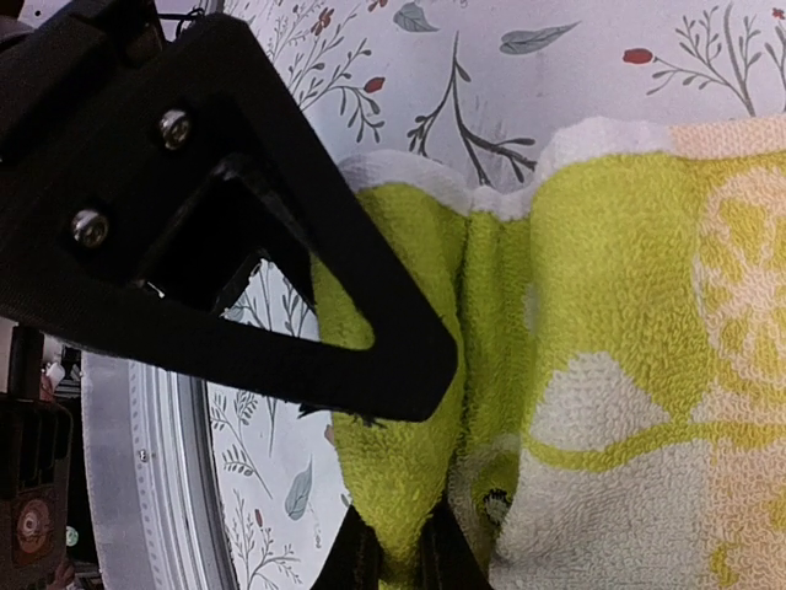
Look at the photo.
### Q: in the gripper's frame, how should the end effector translate to align with the towel at (604,439)?
3.5 centimetres right / 3.6 centimetres up.

### Find the depth of the towel at (604,439).
About 6.4 centimetres.

